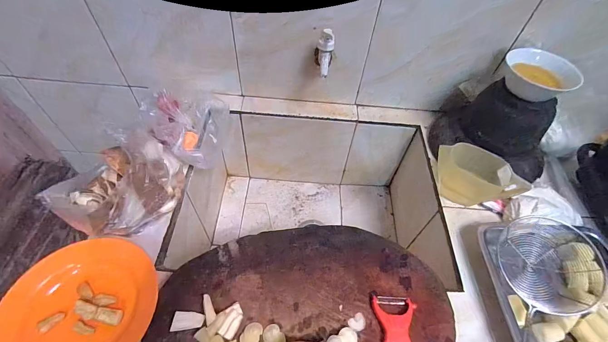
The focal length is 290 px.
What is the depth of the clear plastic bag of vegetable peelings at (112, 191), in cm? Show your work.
Edges: (68, 224), (173, 154)
Actual size ≈ 21.1 cm
Size in the image = sqrt((173 - 68)^2 + (224 - 154)^2) = 126 px
Distance from the camera = focal length * actual size / size in the image = 290 * 21.1 / 126 = 48.6 cm
